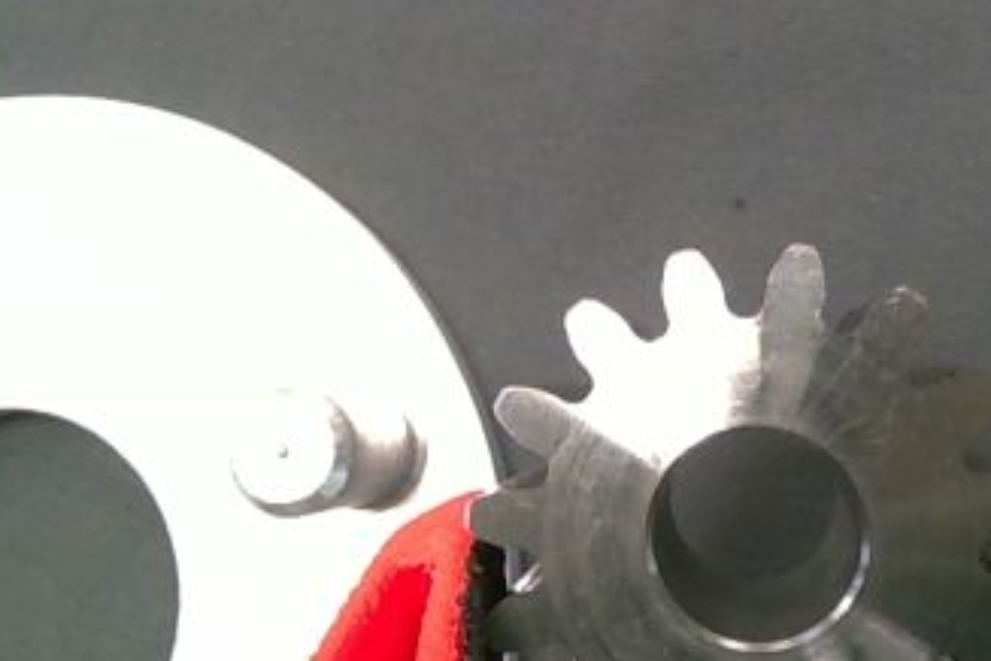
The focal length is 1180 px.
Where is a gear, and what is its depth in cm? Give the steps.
Location: (771, 647)
Endpoints: (553, 648), (965, 442)
Size in pixels = sqrt((965 - 553)^2 + (648 - 442)^2) = 461 px
Actual size ≈ 3.2 cm
Depth = focal length * actual size / size in pixels = 1180 * 3.2 / 461 = 8.2 cm
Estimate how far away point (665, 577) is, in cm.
8.1
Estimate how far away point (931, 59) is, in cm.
15.7
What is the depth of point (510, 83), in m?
0.16
